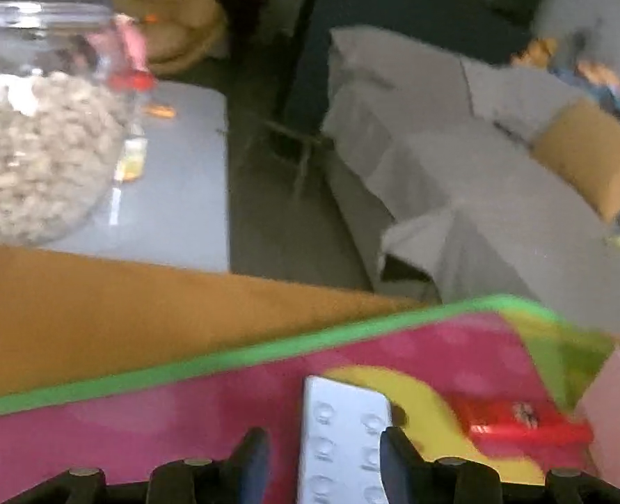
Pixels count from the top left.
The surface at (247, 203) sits 1640 mm from the camera.
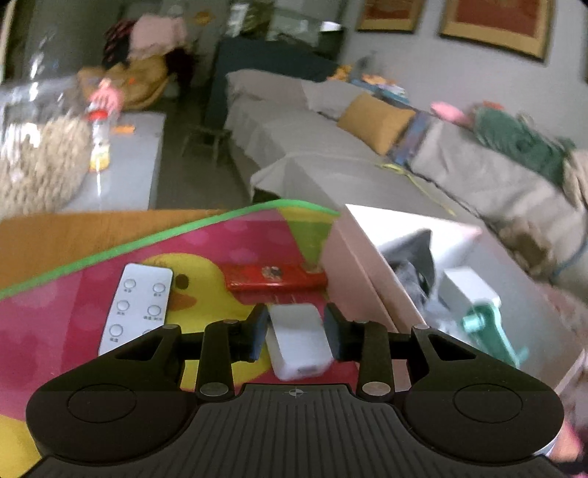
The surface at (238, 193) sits 1413 mm from the camera.
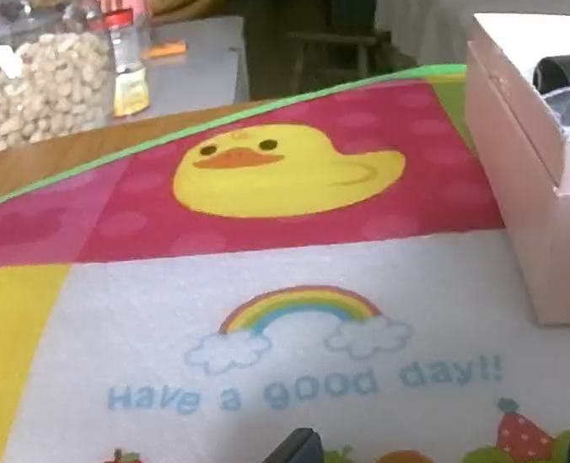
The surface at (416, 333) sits 205 mm from the camera.
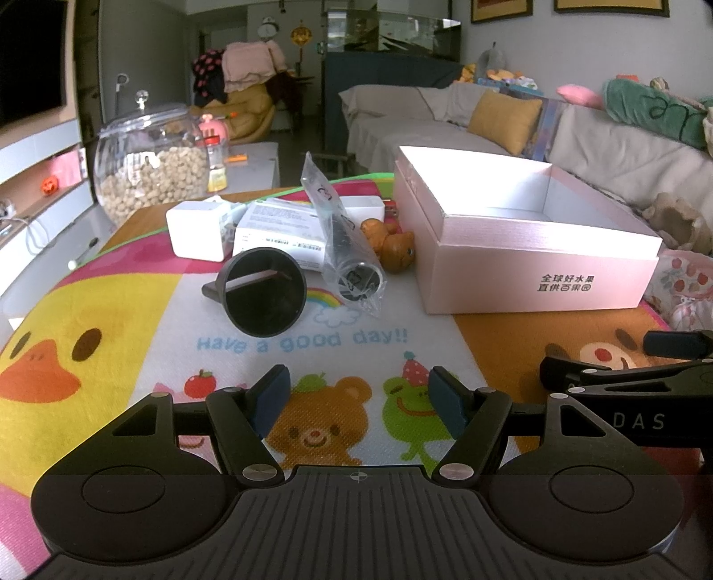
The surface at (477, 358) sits 182 mm from the camera.
